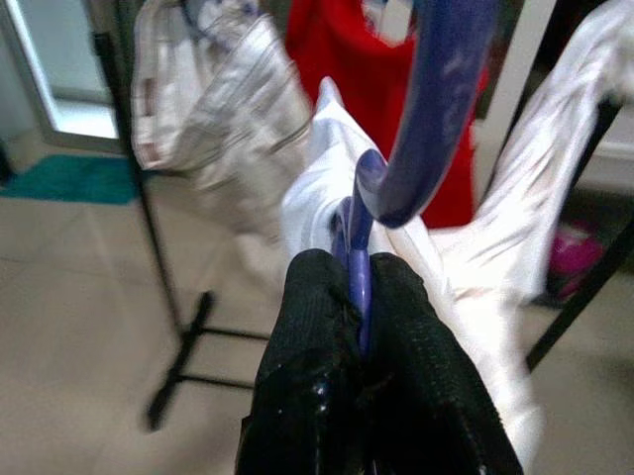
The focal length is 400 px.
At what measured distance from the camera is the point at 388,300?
0.07 metres

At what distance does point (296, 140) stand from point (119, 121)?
0.32 m

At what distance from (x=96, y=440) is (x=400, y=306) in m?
0.98

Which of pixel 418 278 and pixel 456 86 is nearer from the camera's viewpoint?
pixel 456 86

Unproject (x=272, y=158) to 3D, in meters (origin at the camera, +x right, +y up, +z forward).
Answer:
(-0.051, 0.086, 0.453)

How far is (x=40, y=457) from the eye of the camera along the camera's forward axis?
0.80 m

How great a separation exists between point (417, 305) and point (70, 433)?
1.01 metres

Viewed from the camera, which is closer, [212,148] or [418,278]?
[418,278]

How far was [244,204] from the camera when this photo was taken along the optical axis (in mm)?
517

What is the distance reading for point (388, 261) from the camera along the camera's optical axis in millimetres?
86

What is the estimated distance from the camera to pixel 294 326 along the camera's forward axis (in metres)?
0.07

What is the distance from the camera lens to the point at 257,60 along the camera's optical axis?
0.41m

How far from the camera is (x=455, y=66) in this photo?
60 millimetres

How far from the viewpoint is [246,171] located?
470 millimetres

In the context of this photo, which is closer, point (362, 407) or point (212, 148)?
point (362, 407)

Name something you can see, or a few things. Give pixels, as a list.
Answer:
- purple hanger [437,110]

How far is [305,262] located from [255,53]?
383 millimetres

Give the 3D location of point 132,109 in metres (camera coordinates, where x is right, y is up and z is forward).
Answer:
(-0.284, 0.191, 0.607)
